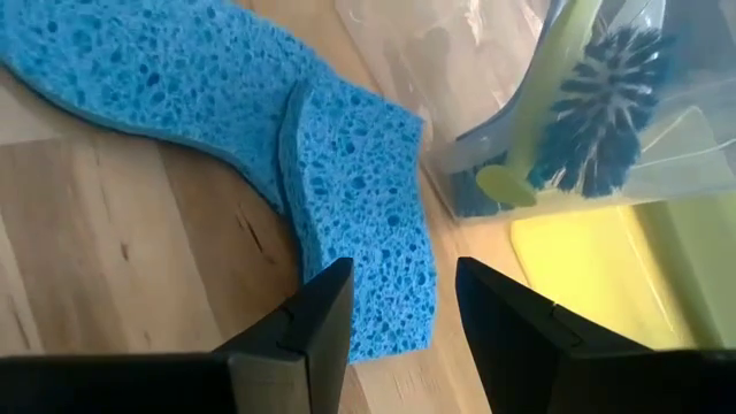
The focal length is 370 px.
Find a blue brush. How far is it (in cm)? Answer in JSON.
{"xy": [589, 151], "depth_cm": 14.8}
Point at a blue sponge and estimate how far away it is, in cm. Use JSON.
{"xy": [351, 136], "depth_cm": 14.4}
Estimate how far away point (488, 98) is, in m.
0.243
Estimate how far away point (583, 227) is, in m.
0.274
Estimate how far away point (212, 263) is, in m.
0.128
